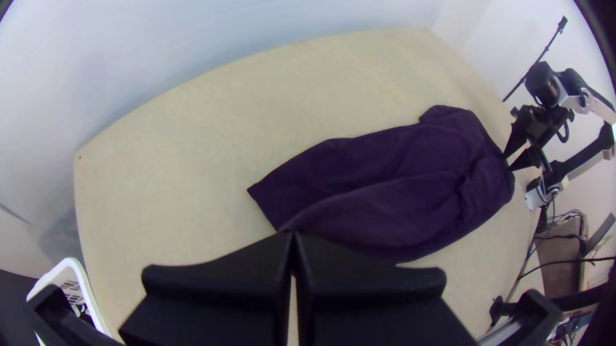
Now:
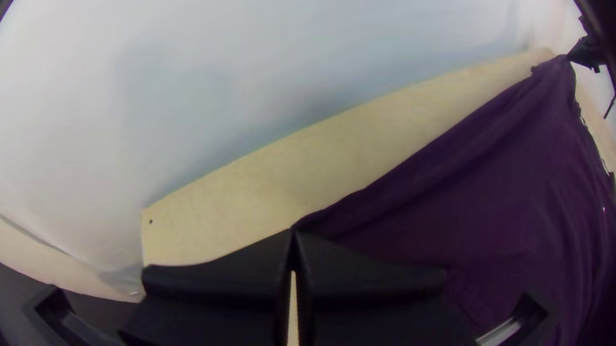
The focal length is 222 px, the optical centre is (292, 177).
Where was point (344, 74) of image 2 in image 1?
[185, 61]
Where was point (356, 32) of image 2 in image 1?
[190, 36]
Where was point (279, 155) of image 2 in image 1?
[144, 109]
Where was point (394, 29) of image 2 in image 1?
[217, 30]
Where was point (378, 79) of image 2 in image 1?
[210, 61]
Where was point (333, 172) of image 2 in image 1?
[168, 114]
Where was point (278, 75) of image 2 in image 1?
[146, 65]
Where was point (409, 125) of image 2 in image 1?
[216, 86]
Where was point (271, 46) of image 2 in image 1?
[141, 50]
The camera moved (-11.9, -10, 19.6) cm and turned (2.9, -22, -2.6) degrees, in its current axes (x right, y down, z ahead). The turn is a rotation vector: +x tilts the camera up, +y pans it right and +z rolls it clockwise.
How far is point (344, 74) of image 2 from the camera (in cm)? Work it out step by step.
Match in image 1: (185, 61)
Lens distortion: too large to triangulate
Depth ~ 25.2 cm
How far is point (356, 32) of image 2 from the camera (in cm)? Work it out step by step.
Match in image 1: (190, 36)
Lens distortion: too large to triangulate
Depth ~ 20.7 cm
